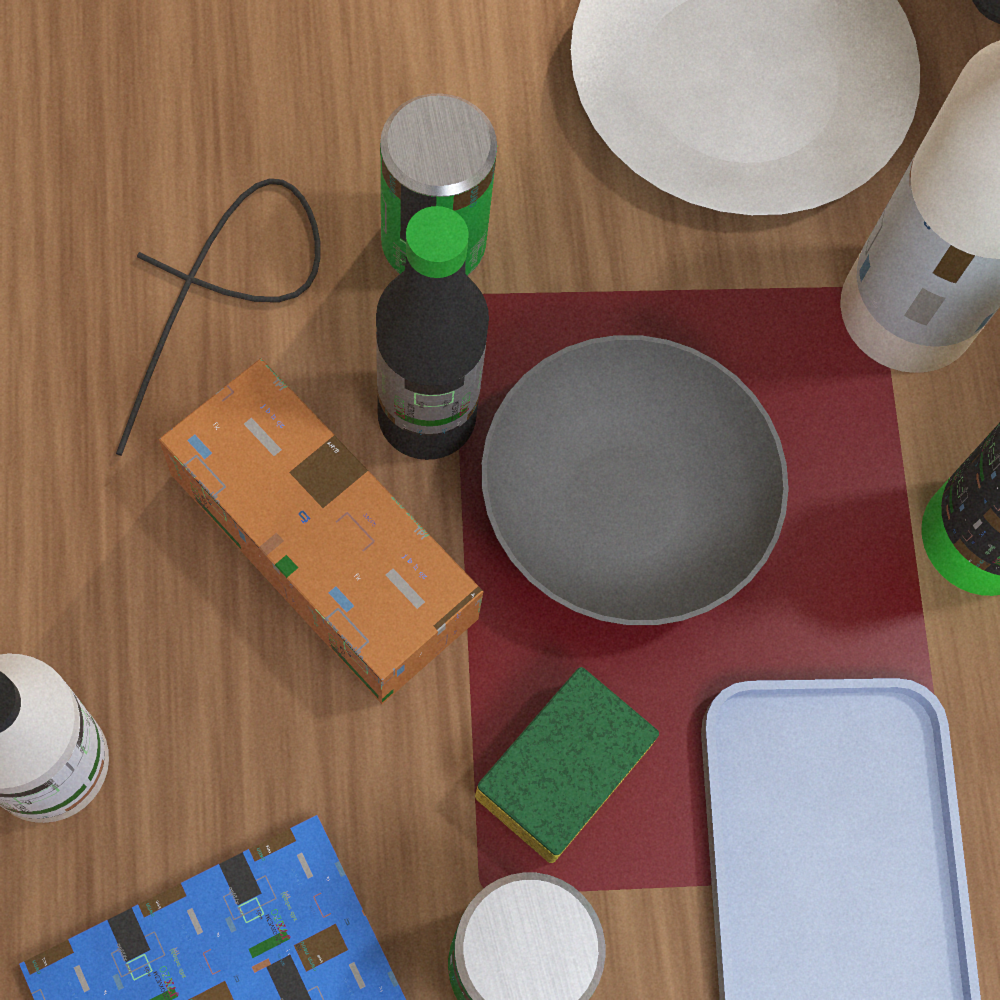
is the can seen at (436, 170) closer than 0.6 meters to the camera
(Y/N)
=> N.
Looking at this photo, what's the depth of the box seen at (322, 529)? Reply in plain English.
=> Around 0.955 meters.
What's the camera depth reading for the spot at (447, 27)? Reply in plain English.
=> Looks like 1.137 meters.
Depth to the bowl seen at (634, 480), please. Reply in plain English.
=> 1.036 meters.
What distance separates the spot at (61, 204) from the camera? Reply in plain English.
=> I'd estimate 1.077 meters.
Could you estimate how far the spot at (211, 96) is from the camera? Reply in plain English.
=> It's 1.109 meters away.
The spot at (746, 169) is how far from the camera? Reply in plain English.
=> It's roughly 1.108 meters from the lens.
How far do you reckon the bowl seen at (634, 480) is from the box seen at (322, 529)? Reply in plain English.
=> Just about 0.199 meters.
